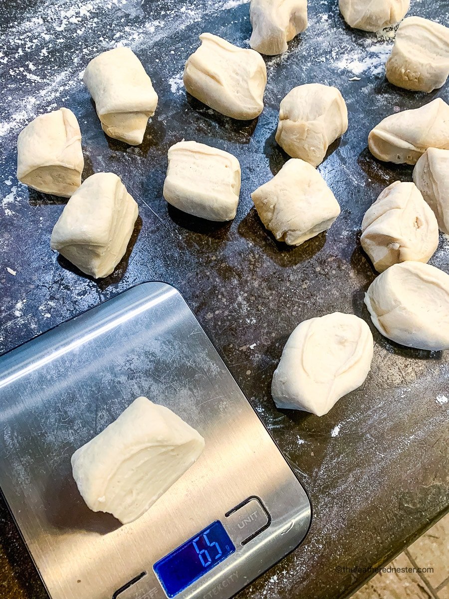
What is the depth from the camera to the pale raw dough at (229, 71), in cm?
45.1
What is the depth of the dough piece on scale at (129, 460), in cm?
29.3
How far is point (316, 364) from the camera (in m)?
0.36
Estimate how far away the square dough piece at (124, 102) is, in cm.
43.3
